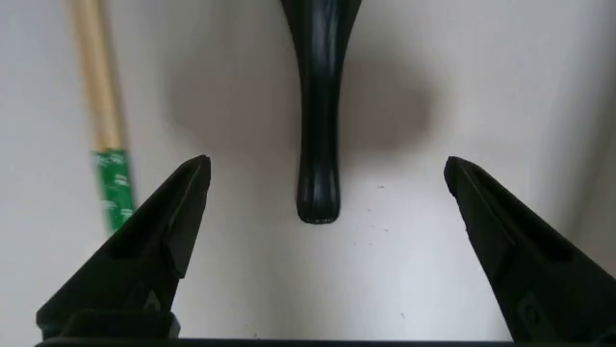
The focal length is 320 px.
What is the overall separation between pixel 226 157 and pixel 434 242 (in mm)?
131

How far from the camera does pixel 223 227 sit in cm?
17.8

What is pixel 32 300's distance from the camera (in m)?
0.181

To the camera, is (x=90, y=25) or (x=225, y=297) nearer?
(x=90, y=25)

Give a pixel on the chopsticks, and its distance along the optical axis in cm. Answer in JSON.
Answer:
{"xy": [101, 115], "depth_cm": 15.3}

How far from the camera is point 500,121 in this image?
6.58 inches

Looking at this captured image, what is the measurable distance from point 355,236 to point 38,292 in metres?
0.186

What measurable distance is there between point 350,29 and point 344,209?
0.310 feet

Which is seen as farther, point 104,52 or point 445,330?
point 445,330

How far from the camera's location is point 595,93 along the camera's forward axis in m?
0.161

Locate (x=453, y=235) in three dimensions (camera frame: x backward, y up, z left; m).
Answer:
(-0.188, -0.038, -0.089)

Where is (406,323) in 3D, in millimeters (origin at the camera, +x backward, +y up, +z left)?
(-202, -97, -65)

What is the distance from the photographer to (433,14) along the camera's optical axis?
0.502 ft

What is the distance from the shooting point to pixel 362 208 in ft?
0.594

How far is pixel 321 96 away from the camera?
0.148m

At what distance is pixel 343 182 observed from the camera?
0.575ft

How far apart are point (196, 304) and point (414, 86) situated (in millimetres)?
176

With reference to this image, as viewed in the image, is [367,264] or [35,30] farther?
[367,264]
